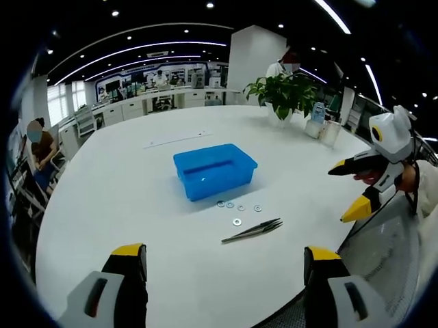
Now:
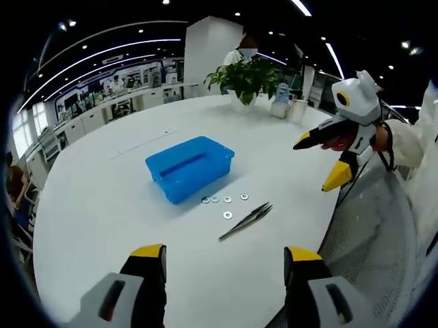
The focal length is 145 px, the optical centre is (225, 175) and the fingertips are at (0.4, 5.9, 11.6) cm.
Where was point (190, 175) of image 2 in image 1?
[211, 178]
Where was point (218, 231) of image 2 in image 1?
[224, 235]
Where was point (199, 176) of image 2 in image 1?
[219, 180]
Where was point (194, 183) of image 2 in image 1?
[214, 186]
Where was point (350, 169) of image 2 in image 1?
[370, 205]
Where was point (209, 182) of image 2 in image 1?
[229, 188]
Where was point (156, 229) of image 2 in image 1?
[168, 221]
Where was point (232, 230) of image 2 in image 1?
[237, 236]
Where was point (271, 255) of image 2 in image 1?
[272, 266]
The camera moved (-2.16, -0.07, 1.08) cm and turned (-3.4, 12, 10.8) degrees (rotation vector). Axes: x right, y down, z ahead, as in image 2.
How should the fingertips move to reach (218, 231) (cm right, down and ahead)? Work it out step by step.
Match in image 1: (224, 235)
Lens distortion: too large to triangulate
Depth ≈ 23.0 cm
Right of the camera ≈ -1.2 cm
Down from the camera ≈ 9.4 cm
From the fingertips = (right, down, depth) − fingertips = (-1.2, 9.4, 23.0) − (0.4, 5.9, 11.6) = (-1.6, 3.5, 11.4) cm
Between the fingers? no
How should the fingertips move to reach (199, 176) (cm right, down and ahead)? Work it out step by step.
Match in image 1: (219, 180)
Lens distortion: too large to triangulate
Depth ≈ 27.1 cm
Right of the camera ≈ -5.0 cm
Down from the camera ≈ 0.3 cm
From the fingertips = (right, down, depth) − fingertips = (-5.0, 0.3, 27.1) − (0.4, 5.9, 11.6) = (-5.4, -5.6, 15.5) cm
Between the fingers? no
